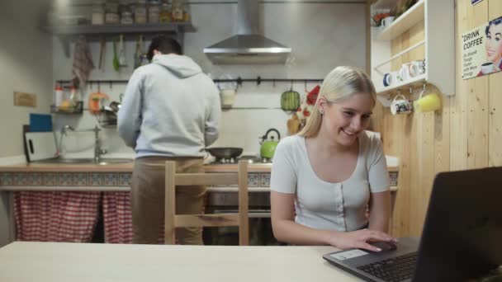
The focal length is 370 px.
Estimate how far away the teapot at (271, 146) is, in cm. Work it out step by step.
Opposite edges: (274, 128), (261, 159)
Physical size: about 22.7 cm
Size in pixels = sqrt((274 - 261)^2 + (159 - 128)^2) = 34 px
Depth = focal length * physical size / size in pixels = 370 * 22.7 / 34 = 247.0 cm
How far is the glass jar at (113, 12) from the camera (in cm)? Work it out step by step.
Opposite edges: (112, 1), (112, 23)
Physical size: about 16.3 cm
Size in pixels = 23 - 1 = 22 px
Depth = focal length * physical size / size in pixels = 370 * 16.3 / 22 = 274.1 cm
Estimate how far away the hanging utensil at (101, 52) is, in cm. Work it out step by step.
Opposite edges: (103, 37), (101, 70)
Physical size: about 24.7 cm
Size in pixels = sqrt((103 - 101)^2 + (70 - 37)^2) = 33 px
Depth = focal length * physical size / size in pixels = 370 * 24.7 / 33 = 276.9 cm
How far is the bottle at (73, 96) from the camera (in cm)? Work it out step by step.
Opposite edges: (74, 86), (71, 105)
Physical size: about 14.7 cm
Size in pixels = sqrt((74 - 71)^2 + (105 - 86)^2) = 19 px
Depth = focal length * physical size / size in pixels = 370 * 14.7 / 19 = 286.3 cm
